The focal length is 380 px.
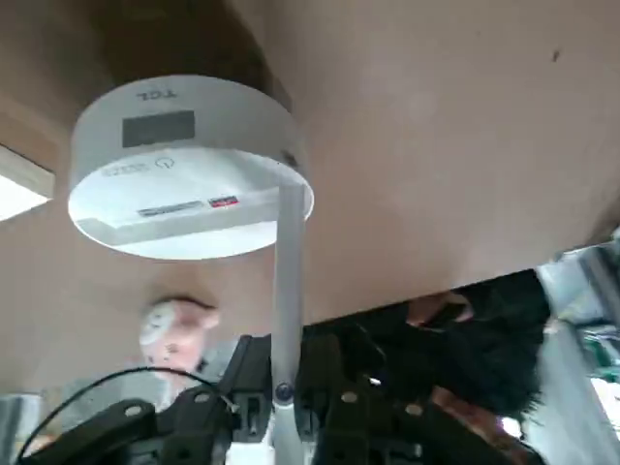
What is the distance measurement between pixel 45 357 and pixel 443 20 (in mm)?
704

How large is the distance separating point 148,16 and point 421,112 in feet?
0.543

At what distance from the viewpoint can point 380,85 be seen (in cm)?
21.9

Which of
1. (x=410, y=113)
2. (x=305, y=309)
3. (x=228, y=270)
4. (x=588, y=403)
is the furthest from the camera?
(x=588, y=403)

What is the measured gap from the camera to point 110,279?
38.7cm

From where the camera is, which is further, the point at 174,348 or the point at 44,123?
the point at 174,348

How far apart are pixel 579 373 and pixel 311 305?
17.085 feet

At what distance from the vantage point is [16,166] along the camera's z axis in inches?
8.57

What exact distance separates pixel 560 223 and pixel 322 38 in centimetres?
39.9

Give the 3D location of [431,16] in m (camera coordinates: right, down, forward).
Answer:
(0.059, -0.110, 0.186)

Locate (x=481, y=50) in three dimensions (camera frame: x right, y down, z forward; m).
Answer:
(0.095, -0.104, 0.208)

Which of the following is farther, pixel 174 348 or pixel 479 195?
pixel 174 348

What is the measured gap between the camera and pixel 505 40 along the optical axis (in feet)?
0.670

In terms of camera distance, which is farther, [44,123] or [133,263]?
[133,263]

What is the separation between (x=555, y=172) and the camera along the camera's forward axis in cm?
33.8

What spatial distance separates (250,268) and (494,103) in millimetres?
284

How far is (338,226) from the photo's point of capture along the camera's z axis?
362 millimetres

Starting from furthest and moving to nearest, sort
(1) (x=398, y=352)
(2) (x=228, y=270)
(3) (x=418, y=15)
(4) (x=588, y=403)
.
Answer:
(4) (x=588, y=403) > (1) (x=398, y=352) > (2) (x=228, y=270) > (3) (x=418, y=15)

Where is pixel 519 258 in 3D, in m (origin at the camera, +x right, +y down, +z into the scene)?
(0.296, 0.031, 0.534)

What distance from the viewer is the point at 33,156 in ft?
0.738

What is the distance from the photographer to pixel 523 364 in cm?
85.2

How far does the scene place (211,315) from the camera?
1.619 feet

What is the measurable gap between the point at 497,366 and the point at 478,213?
61.9 centimetres
